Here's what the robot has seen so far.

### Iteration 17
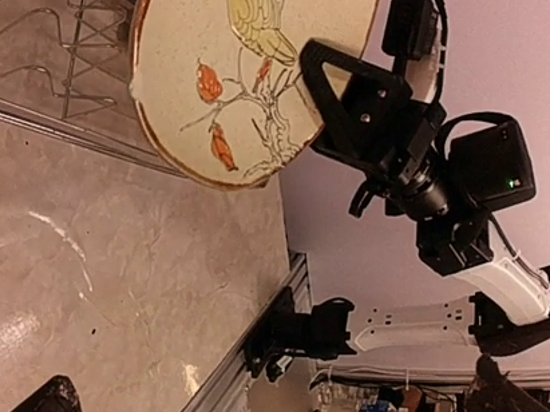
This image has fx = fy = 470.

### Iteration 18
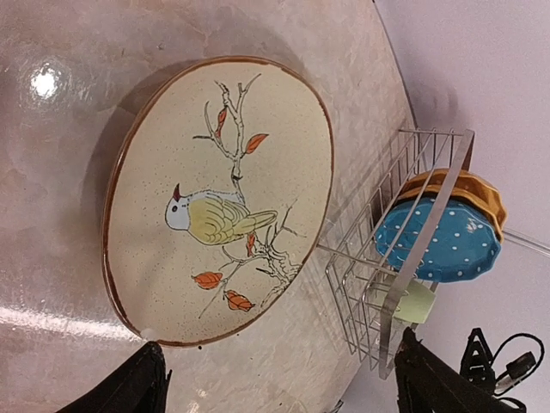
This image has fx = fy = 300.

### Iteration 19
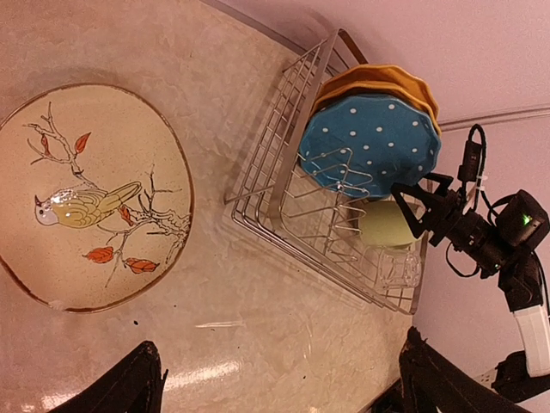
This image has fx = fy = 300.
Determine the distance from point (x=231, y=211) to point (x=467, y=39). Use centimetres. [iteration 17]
48.6
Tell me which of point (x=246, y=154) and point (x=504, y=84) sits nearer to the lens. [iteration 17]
point (x=246, y=154)
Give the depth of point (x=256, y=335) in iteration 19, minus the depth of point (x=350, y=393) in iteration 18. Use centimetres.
-51.2
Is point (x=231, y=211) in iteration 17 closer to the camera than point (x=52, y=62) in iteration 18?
No
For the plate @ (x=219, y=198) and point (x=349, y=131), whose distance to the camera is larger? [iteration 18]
point (x=349, y=131)
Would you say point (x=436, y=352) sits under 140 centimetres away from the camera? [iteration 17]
Yes
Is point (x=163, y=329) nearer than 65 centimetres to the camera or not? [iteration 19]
Yes
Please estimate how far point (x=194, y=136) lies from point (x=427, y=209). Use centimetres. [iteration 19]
32.2
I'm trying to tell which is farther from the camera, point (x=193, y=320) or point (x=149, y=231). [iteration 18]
point (x=193, y=320)
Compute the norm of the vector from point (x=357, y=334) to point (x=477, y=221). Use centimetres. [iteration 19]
32.1
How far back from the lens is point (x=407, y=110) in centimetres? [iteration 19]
32.9
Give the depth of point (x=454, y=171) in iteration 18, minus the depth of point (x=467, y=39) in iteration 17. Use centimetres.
-40.3
